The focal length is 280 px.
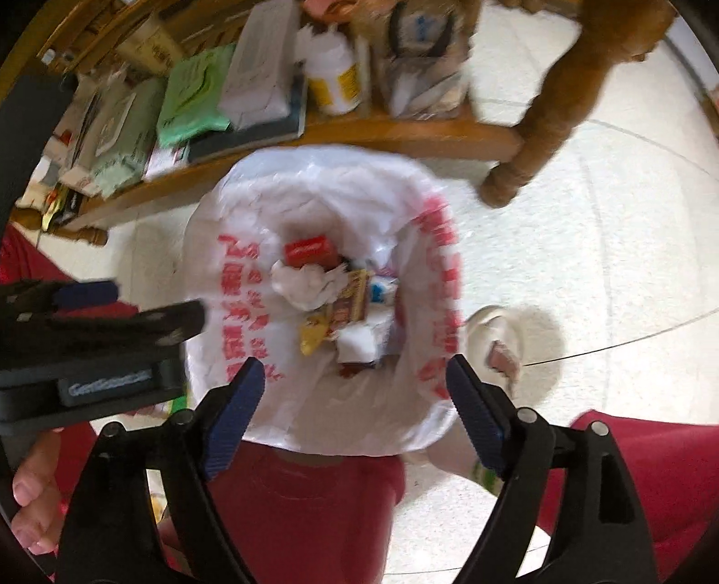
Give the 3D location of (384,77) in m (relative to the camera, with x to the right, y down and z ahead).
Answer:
(0.023, -0.195, 0.201)

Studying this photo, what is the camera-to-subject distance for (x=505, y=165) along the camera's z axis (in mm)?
281

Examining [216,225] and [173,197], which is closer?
[216,225]

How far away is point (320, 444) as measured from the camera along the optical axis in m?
0.190

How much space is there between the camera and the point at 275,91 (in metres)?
0.208

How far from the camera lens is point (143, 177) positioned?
0.871ft

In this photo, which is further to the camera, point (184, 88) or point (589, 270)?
point (589, 270)

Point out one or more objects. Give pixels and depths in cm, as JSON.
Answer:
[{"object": "brown-and-gold box", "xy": [351, 301], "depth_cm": 33.7}, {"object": "crumpled white tissue", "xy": [303, 283], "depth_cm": 31.9}, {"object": "turned wooden leg", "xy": [554, 109], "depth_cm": 16.2}, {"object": "yellow wrapper", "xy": [312, 337], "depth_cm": 32.1}, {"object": "red box", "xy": [310, 251], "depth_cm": 30.5}]

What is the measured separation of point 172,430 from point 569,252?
1.707ft

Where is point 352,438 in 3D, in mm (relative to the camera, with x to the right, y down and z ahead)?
(-5, 111, 192)

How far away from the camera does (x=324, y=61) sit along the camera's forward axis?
182mm

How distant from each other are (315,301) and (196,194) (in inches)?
13.84

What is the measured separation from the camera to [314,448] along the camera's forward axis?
0.188 meters

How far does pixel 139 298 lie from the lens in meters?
0.469

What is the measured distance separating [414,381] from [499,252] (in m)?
0.261

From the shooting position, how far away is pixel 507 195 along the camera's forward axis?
1.113ft

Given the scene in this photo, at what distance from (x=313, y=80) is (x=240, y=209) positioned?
5.48 inches

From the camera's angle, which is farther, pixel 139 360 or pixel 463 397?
pixel 463 397
